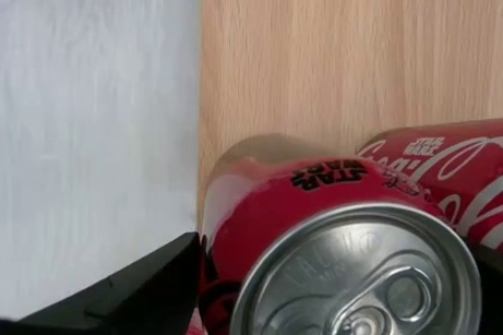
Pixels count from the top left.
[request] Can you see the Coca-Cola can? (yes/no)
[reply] Yes.
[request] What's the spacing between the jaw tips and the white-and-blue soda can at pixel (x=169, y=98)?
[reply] Not in view.
